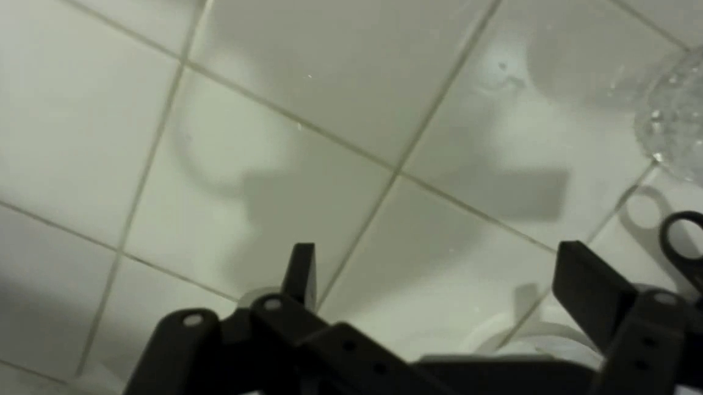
Weighing point column 420, row 138 against point column 345, row 324 for camera distance, the nearer is point column 345, row 324.
The range from the camera to point column 240, row 75 is 20.8 centimeters.
The distance of point column 533, row 49 from point column 523, row 27 is about 1.1 centimeters.
The estimated depth of point column 523, row 27 from the camera is 19.8 centimeters.
From the lens, point column 677, row 97 is about 20.3 centimeters away.
Point column 201, row 99 sits 21.2 centimeters from the camera.
The 3D distance between point column 201, row 99 and point column 420, row 138 comes to 10.7 centimeters.
Point column 533, row 49 appears at a camera distance of 20.2 centimeters.
